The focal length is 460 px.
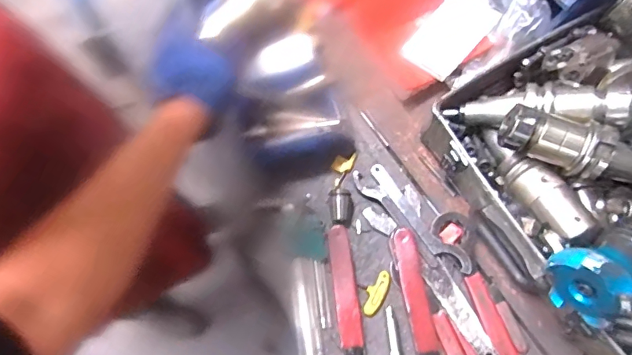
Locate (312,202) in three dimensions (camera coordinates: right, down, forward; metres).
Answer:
(-0.005, 0.035, 0.608)

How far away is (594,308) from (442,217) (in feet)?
0.644

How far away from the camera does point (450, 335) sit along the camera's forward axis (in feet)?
1.790

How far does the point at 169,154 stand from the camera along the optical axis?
41.1cm

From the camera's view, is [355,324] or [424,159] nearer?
[355,324]

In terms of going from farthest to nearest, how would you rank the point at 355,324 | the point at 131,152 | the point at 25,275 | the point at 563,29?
1. the point at 563,29
2. the point at 355,324
3. the point at 131,152
4. the point at 25,275

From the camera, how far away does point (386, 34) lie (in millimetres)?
671

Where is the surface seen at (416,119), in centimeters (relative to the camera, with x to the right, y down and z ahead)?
(13.9, -7.8, 65.1)

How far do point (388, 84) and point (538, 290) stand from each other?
0.329 m

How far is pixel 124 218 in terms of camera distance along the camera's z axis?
15.12 inches

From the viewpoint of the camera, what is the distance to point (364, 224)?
60.3cm

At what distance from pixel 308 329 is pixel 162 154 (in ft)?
0.918

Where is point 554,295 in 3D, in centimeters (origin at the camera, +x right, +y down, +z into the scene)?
(25.3, 12.7, 48.3)

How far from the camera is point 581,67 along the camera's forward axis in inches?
22.60

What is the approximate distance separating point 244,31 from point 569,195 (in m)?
0.473

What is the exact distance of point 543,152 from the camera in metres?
0.496

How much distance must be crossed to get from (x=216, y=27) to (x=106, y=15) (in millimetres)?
200

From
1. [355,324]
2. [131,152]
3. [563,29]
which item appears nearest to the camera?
[131,152]

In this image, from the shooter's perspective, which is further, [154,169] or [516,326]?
[516,326]

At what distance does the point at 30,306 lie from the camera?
308 mm

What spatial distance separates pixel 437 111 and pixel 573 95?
0.469 ft

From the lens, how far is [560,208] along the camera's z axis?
0.492 meters

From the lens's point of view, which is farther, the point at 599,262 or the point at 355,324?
the point at 355,324
